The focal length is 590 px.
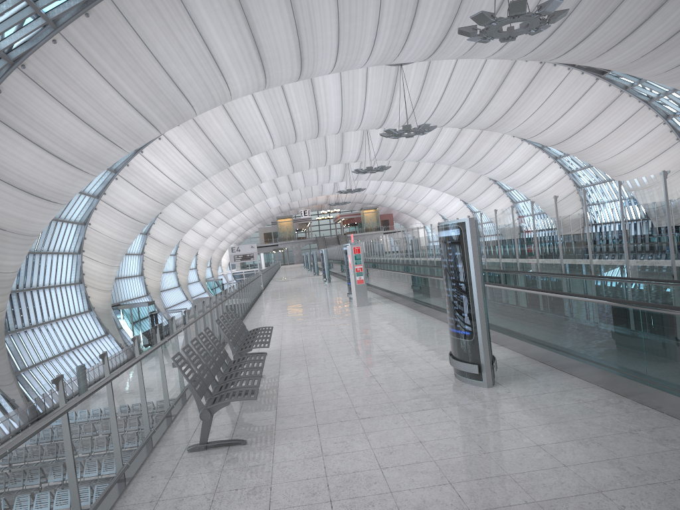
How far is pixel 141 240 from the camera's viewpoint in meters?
60.8

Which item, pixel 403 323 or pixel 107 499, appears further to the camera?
pixel 403 323

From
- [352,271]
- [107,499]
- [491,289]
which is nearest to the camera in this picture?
[107,499]

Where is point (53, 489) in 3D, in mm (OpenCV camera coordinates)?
(-1767, 1447, 3631)

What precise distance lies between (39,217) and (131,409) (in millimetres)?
27133

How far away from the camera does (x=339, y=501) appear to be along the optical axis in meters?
3.96

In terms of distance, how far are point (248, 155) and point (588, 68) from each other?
26851mm

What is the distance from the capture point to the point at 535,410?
215 inches

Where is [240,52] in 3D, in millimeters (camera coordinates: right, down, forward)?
(-4585, -9306, 27014)

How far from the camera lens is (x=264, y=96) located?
4163 cm

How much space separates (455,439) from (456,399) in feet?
4.12

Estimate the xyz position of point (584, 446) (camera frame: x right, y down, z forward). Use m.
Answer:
(1.85, 1.45, 4.45)

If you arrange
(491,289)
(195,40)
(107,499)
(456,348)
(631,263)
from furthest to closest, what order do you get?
(195,40) > (491,289) > (631,263) > (456,348) > (107,499)

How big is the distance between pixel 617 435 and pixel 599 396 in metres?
1.16

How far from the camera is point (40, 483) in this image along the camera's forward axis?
3.46 meters

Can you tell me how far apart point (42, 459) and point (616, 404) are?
15.4ft

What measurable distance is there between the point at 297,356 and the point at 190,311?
1.94 m

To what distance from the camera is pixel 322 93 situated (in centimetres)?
4291

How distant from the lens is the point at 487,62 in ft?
139

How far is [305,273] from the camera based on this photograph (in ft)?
179

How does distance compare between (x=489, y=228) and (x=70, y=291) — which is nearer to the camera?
(x=489, y=228)

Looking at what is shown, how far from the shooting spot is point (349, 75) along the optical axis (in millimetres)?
41782

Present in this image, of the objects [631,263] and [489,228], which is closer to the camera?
[631,263]
